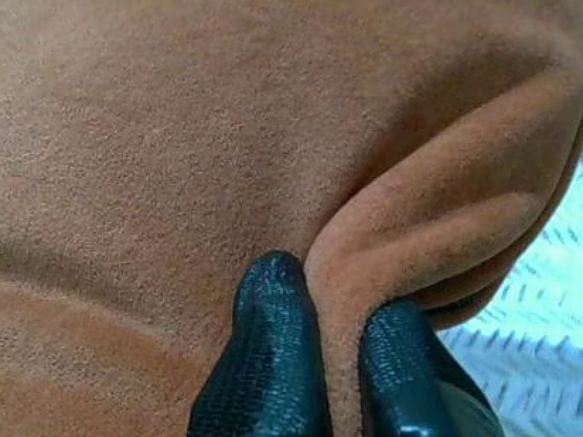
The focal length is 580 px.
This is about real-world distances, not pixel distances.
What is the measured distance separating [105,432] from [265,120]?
0.062 m

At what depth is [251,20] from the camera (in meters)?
0.119

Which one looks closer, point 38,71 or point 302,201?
point 302,201

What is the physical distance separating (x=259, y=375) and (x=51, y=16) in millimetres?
108

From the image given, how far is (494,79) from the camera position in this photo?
11.6 cm

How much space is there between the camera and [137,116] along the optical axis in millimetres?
114

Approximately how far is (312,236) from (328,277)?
0.64 inches

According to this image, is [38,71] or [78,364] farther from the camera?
[38,71]

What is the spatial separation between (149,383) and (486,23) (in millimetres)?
97

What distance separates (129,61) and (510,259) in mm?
86

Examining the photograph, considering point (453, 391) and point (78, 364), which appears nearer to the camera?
point (453, 391)

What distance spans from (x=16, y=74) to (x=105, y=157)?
3.6cm

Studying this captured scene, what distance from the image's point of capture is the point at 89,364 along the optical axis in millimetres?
96

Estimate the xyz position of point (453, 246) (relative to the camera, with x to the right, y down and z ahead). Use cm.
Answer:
(2.7, 0.5, 9.5)

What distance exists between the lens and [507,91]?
116 mm

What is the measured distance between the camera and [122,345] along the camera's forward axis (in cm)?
9.8

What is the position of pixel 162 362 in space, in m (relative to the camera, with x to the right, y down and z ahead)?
(-0.022, 0.024, 0.095)

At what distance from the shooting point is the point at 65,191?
0.362 feet

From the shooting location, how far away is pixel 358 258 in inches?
3.58

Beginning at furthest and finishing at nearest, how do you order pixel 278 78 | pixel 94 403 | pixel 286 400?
pixel 278 78 → pixel 94 403 → pixel 286 400

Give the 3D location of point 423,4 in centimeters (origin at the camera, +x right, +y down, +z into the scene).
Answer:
(2.7, -4.4, 12.0)

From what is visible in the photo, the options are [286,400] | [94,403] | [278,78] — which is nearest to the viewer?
[286,400]

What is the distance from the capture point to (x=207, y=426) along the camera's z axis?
0.062 metres
